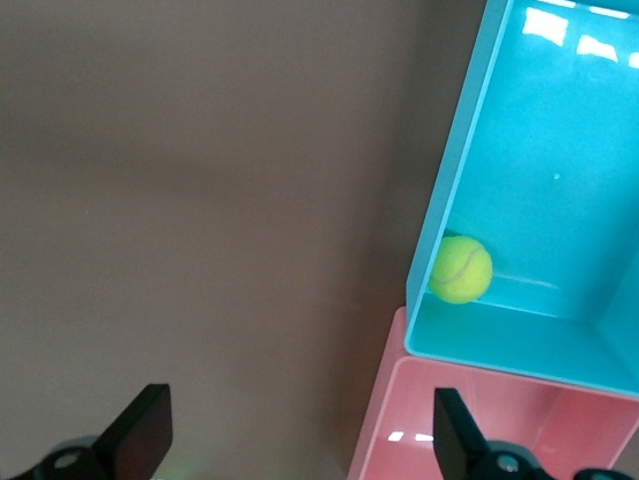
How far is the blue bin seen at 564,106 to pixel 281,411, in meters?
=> 0.469 meters
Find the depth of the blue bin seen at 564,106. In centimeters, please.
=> 39.8 centimeters
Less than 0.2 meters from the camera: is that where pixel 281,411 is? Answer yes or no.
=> no
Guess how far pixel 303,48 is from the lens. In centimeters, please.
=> 39.3 centimeters
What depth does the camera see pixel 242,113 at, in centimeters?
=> 42.1 centimeters
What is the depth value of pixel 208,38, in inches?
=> 15.6 inches
